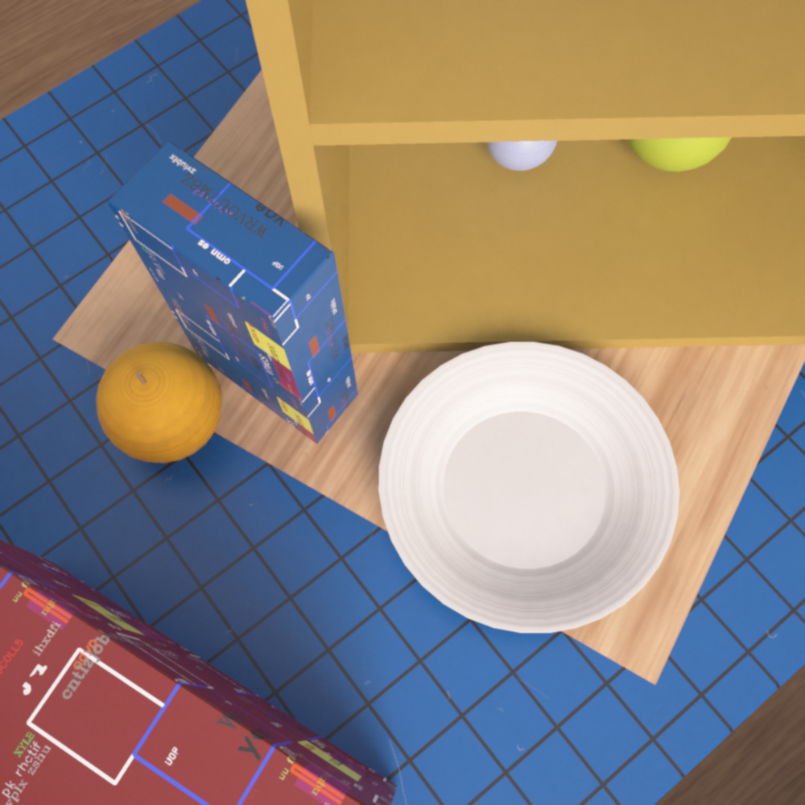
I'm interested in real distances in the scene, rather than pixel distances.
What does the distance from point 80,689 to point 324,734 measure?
0.170 m

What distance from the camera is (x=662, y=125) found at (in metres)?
0.311

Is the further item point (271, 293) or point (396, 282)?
point (396, 282)

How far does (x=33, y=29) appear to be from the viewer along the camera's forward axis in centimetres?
160.2

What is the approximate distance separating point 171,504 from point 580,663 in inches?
9.01

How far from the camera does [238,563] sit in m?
0.459

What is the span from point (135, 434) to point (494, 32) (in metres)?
0.250

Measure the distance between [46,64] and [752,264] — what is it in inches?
57.49

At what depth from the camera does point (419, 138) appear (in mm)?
316

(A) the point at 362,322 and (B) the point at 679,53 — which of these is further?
(A) the point at 362,322

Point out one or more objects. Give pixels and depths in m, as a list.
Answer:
- box (243, 287): 0.336 m

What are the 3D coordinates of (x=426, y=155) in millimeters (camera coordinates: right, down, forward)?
(14, -149, 529)

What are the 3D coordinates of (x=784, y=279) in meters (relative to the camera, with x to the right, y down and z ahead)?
(0.217, -0.070, 0.498)

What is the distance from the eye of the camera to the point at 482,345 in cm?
49.2

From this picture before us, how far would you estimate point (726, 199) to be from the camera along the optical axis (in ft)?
1.695

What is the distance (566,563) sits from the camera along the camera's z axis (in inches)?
17.78

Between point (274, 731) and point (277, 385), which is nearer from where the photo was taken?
point (274, 731)

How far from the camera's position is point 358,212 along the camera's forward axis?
51.6 cm
